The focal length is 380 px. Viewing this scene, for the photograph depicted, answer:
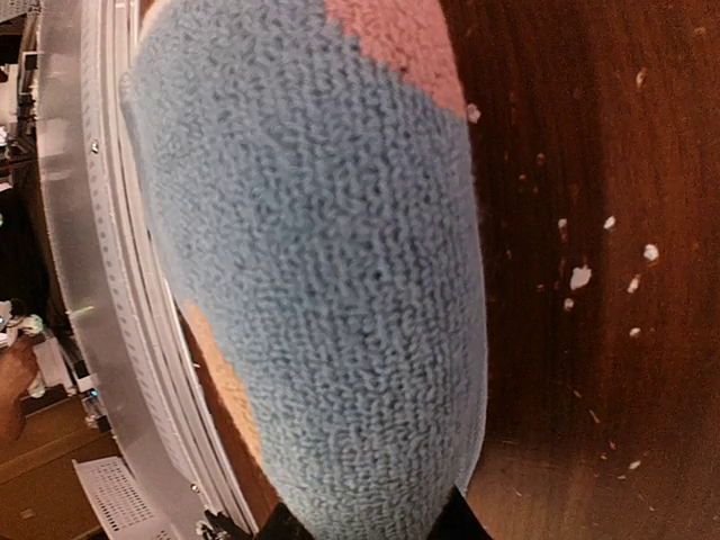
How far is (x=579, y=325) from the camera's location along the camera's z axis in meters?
0.071

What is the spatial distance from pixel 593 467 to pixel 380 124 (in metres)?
0.091

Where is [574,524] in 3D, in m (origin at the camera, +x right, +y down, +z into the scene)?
(0.059, 0.072, 0.079)

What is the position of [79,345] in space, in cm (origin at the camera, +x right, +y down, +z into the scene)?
(-51.2, 13.9, 53.9)

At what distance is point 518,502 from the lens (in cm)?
8.9

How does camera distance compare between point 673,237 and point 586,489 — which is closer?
point 673,237

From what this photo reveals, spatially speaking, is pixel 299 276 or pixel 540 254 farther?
pixel 540 254

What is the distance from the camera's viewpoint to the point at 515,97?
0.220 feet

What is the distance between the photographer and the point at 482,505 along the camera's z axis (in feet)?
0.320

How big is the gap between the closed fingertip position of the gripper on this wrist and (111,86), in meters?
0.254

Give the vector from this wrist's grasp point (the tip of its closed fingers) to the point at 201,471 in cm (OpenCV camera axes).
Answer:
(-13.0, 10.5, 15.9)

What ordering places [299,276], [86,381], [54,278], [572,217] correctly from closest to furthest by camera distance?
[299,276]
[572,217]
[86,381]
[54,278]

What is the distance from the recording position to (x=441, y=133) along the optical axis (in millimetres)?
46

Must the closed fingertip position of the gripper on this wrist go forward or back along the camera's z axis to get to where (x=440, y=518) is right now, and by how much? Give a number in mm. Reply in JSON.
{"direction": "back", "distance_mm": 31}

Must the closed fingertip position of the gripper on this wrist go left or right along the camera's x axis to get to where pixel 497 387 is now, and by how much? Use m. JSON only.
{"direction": "right", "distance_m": 0.030}

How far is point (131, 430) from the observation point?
1.336ft

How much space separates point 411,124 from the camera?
0.142 feet

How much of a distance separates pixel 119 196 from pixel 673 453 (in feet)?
0.930

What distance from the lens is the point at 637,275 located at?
0.200 feet

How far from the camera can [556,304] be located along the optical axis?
0.073 metres

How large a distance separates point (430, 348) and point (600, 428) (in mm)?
57

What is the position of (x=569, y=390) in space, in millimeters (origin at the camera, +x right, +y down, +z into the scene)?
(46, 28, 75)

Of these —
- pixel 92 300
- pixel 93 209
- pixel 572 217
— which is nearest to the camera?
pixel 572 217

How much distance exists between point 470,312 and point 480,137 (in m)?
0.040

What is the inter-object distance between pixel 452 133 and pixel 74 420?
8.742ft

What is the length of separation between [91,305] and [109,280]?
0.131 meters

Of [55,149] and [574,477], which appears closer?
[574,477]
